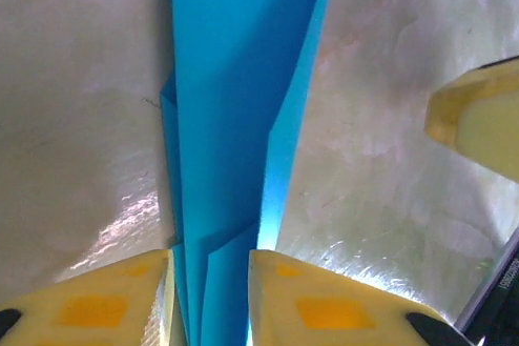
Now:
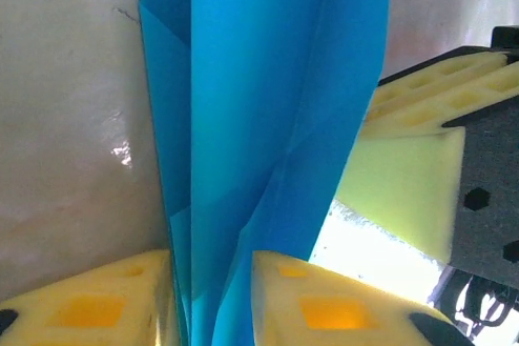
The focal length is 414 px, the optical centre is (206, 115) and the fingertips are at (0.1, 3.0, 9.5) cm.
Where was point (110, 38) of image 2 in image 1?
[140, 120]
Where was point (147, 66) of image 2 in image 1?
[165, 138]
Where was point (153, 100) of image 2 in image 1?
[170, 163]
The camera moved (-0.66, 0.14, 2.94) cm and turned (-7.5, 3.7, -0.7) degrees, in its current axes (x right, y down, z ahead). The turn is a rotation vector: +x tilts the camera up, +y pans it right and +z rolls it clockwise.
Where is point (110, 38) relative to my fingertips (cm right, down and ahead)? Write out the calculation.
In image 1: (140, 120)
Lens distortion: small
With the camera's turn undone = (140, 120) rotated by (7.5, -3.7, 0.7) degrees = (112, 64)
Parallax in y = 64 - 38 = 26 px
Pixels from centre = 64 - 115 = -51 px
Depth = (focal length · move down - pixels from centre · move ahead) / parallax = (414 · 0.14 - (-51) · 2.94) / 26 = (57.96 - (-149.94)) / 26 = 207.9 / 26 = 8.0 cm
Right of the camera = (x - centre x) · depth / focal length = (110 - 206) · 8.0 / 414 = -1.9 cm
Down from the camera = (y - centre y) · depth / focal length = (38 - 115) · 8.0 / 414 = -1.5 cm
From the fingertips = (right, down, depth) - fingertips = (-1.9, -1.5, 8.0) - (0.1, 3.0, 9.5) = (-2.0, -4.5, -1.5) cm
Between the fingers? no
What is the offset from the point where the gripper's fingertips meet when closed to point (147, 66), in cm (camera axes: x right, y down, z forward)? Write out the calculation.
In image 1: (165, 138)
Lens distortion: small
With the camera's turn undone = (165, 138) rotated by (7.5, -3.7, 0.7) degrees = (138, 83)
Parallax in y = 83 - 66 = 17 px
Pixels from centre = 83 - 115 = -32 px
Depth = (focal length · move down - pixels from centre · move ahead) / parallax = (414 · 0.14 - (-32) · 2.94) / 17 = (57.96 - (-94.08)) / 17 = 152.04 / 17 = 8.9 cm
Right of the camera = (x - centre x) · depth / focal length = (147 - 206) · 8.9 / 414 = -1.3 cm
Down from the camera = (y - centre y) · depth / focal length = (66 - 115) · 8.9 / 414 = -1.1 cm
From the fingertips = (right, down, depth) - fingertips = (-1.3, -1.1, 8.9) - (0.1, 3.0, 9.5) = (-1.4, -4.1, -0.6) cm
Between the fingers? no
